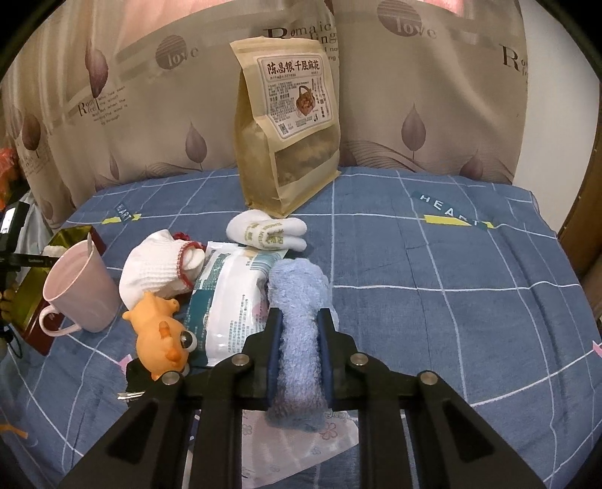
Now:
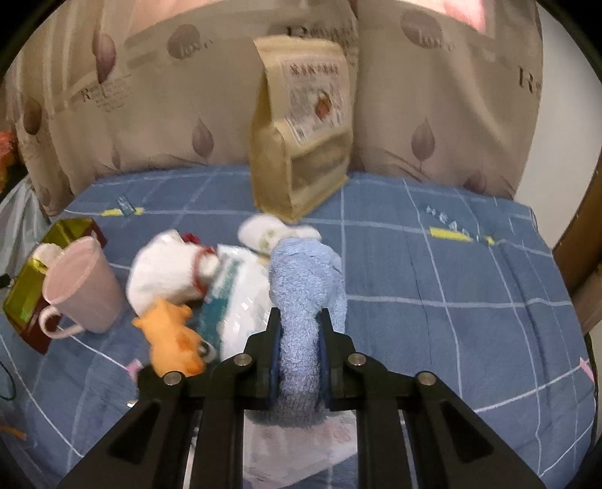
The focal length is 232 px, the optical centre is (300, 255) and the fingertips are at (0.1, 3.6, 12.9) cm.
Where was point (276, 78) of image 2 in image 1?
[254, 77]
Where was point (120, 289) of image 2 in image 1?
[116, 289]
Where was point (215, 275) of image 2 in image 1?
[202, 269]
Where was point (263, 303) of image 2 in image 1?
[247, 293]
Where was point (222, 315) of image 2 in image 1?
[208, 307]
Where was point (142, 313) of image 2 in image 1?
[131, 307]
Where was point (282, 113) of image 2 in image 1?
[263, 110]
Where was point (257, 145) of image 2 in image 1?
[242, 143]
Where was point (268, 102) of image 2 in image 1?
[248, 101]
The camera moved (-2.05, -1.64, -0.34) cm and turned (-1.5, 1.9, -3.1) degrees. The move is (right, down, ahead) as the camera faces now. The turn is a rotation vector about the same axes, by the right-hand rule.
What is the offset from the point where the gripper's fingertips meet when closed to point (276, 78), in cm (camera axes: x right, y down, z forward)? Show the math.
Same point in image 1: (254, 77)
Lens distortion: too large to triangulate
Depth by eye: about 18.6 cm
Right of the camera: about -2.4 cm
Down from the camera: about -18.1 cm
From the fingertips = (right, down, depth) - fingertips = (-2.4, -18.1, 18.6) - (0.1, 3.6, 12.9) = (-2.5, -21.7, 5.7) cm
Between the fingers? no
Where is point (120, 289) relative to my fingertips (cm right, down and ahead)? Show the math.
Same point in image 1: (116, 289)
Lens distortion: too large to triangulate
Depth by eye: about 22.1 cm
Right of the camera: about -22.2 cm
Down from the camera: about 4.2 cm
From the fingertips = (right, down, depth) - fingertips = (-22.2, 4.2, 22.1) - (0.1, 3.6, 12.9) = (-22.3, 0.6, 9.2) cm
Between the fingers? no
